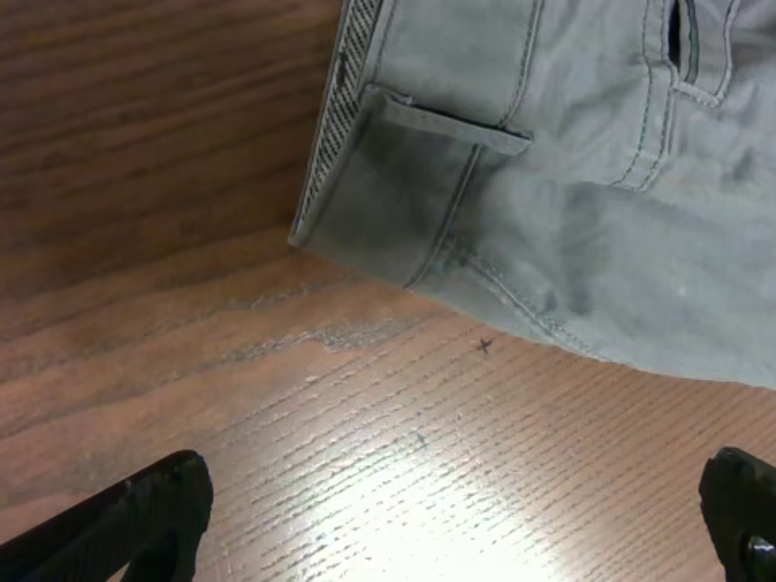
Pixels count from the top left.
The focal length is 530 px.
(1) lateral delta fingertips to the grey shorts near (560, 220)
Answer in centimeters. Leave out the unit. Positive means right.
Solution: 3.6
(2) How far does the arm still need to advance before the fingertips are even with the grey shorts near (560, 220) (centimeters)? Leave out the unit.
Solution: 10.6
